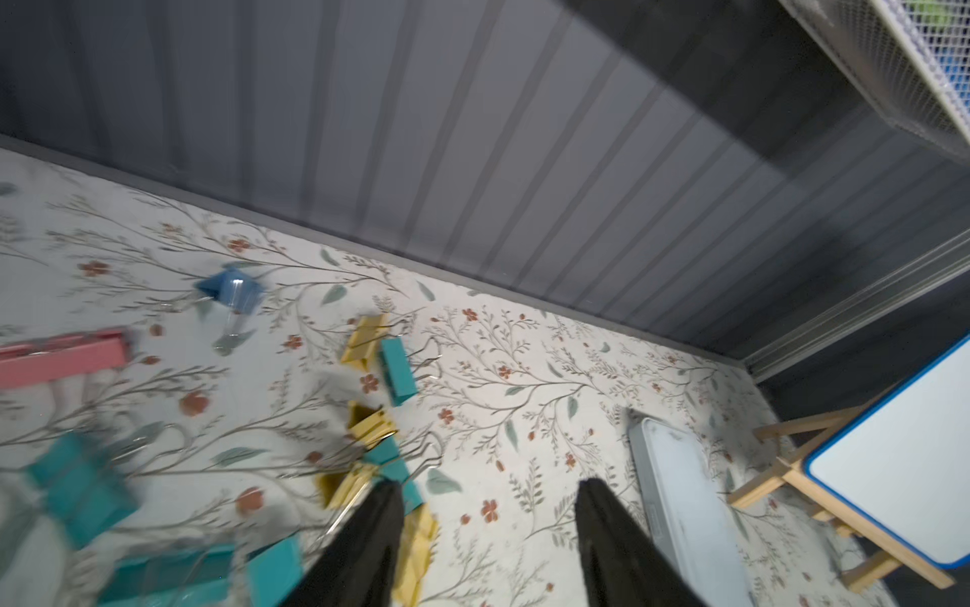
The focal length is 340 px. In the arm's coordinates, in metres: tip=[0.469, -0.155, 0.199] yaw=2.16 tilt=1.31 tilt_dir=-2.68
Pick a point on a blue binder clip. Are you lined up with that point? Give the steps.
Blue binder clip: at (399, 374)
Spot straight below the gripper: (359, 599)
Offset right in the picture ≈ -0.007 m, after correcting for the viewing angle (in raw pixels, the point is right of the landing spot)
Offset up in the picture ≈ 0.136 m
Picture right, in the arm's axes = (cos(yaw), sin(yaw)) = (cos(2.16), sin(2.16)) = (-0.556, 0.831)
Picture up, in the arm's axes = (-sin(yaw), cos(yaw)) = (-0.831, -0.556)
Move = offset right * picture right + offset up * picture up = -0.007 * (-0.556, 0.831) + 0.136 * (-0.831, -0.556) = (-0.109, -0.081) m
Target = tip + move = (0.469, -0.155) + (-0.109, -0.081) = (0.360, -0.236) m
Distance to move = sqrt((-0.109)^2 + (-0.081)^2) = 0.136 m
Lined up (within 0.02 m)? 0.136 >= 0.02, so no
